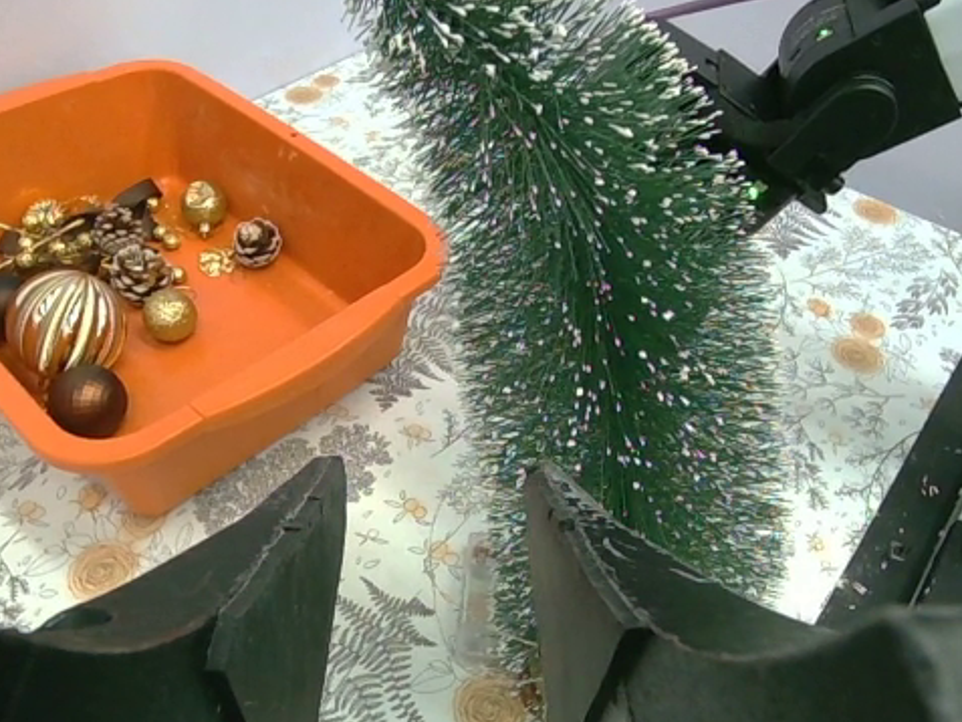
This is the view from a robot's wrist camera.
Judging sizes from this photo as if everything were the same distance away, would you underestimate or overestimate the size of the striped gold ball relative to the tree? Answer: underestimate
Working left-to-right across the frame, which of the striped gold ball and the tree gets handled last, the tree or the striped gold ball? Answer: the tree
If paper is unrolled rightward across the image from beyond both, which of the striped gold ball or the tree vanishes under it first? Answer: the striped gold ball
